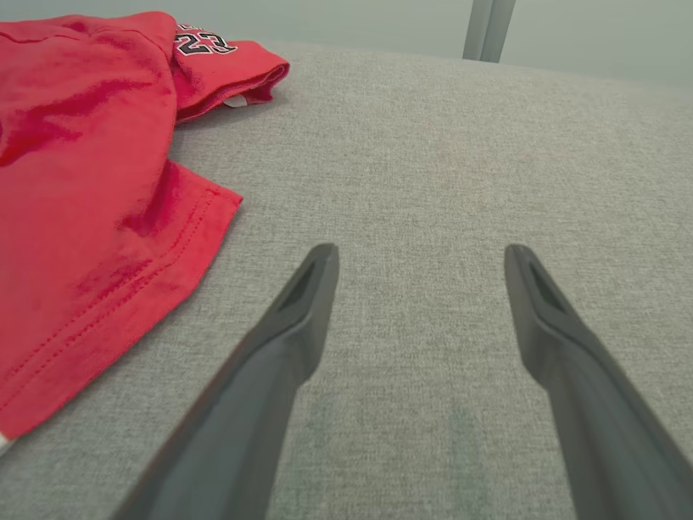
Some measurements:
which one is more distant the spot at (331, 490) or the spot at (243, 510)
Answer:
spot at (331, 490)
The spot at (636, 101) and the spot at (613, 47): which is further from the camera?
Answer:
spot at (613, 47)
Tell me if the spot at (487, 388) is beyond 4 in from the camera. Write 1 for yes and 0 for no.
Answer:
1
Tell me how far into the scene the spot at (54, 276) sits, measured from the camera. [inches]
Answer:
6.0
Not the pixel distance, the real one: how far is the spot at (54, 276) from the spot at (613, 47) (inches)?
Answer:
33.0
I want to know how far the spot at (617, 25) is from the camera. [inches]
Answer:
24.2
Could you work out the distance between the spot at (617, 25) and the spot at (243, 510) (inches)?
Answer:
33.3
